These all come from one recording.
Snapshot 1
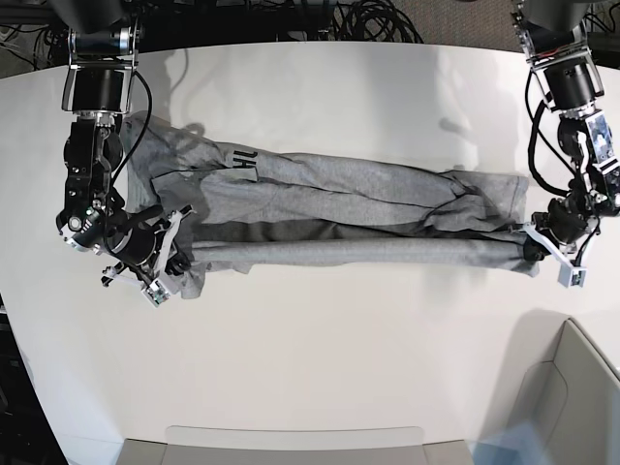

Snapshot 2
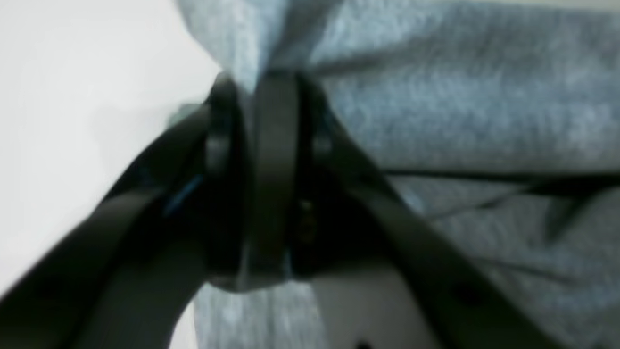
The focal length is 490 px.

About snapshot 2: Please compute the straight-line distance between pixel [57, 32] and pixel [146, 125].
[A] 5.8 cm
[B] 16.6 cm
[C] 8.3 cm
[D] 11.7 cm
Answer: A
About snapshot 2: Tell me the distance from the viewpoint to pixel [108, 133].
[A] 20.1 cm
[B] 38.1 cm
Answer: A
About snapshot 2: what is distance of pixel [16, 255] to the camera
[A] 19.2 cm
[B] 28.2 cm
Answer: A
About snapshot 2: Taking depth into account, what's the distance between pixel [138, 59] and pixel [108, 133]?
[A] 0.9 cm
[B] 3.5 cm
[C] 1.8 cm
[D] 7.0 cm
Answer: B
